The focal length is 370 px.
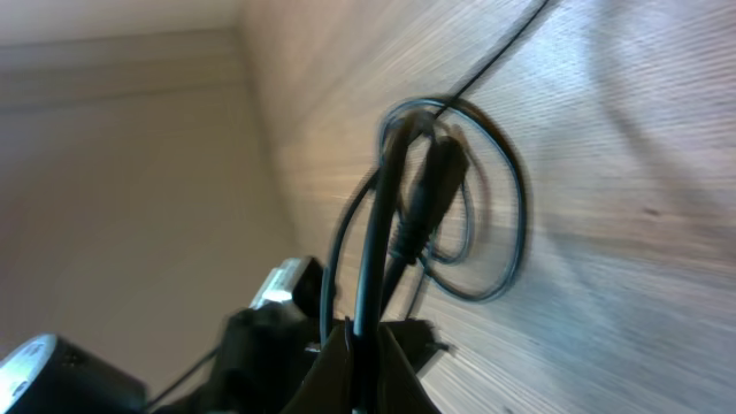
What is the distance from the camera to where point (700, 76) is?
0.433ft

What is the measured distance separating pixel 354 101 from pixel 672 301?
0.995 feet

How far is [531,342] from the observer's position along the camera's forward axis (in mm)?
248

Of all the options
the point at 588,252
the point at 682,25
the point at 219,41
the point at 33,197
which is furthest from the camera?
the point at 219,41

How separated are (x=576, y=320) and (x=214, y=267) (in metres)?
0.729

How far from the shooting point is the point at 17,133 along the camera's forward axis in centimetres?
66.2

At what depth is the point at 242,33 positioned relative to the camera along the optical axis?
29.63 inches

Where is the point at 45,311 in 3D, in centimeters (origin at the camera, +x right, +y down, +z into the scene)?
(-58.0, 19.1, 67.0)

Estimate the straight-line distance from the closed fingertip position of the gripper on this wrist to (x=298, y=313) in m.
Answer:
0.162

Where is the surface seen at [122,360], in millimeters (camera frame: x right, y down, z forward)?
(-474, 303, 723)

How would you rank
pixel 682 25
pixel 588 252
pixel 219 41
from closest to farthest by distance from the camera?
pixel 682 25 → pixel 588 252 → pixel 219 41

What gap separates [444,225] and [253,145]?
62.7cm

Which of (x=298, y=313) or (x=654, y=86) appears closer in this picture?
(x=654, y=86)

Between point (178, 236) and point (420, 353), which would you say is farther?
point (178, 236)

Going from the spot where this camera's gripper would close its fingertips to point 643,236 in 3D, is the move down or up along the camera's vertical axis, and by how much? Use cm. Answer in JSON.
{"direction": "up", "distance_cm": 2.1}

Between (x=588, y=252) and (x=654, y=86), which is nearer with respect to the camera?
(x=654, y=86)

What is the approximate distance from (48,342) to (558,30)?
290mm

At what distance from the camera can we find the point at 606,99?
16.2 cm

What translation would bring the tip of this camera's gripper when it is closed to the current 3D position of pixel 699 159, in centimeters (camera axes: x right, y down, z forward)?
(12.7, -5.2, 4.4)

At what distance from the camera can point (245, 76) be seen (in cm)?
81.3

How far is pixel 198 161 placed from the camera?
0.779 metres

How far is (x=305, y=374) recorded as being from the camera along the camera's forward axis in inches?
7.59

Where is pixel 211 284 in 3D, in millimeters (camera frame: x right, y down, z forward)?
(-324, 166, 785)

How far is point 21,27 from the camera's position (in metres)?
0.613

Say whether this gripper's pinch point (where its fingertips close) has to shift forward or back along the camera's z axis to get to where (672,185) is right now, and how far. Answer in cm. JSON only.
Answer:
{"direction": "forward", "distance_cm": 5.4}

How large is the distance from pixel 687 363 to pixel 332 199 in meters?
0.421

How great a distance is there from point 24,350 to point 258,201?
2.131 feet
